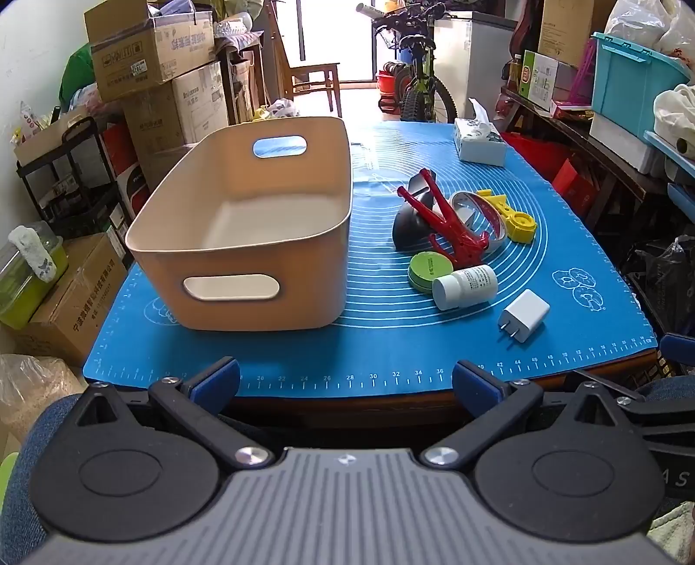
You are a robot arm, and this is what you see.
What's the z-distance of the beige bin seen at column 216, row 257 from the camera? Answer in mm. About 213 millimeters.
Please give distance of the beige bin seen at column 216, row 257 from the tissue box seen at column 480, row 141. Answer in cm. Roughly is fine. About 52 centimeters.
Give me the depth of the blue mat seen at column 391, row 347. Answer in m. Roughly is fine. About 0.29 meters.
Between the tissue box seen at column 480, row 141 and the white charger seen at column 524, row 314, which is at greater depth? The tissue box.
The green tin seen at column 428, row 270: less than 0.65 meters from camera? Yes.
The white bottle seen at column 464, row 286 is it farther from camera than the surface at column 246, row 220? No.
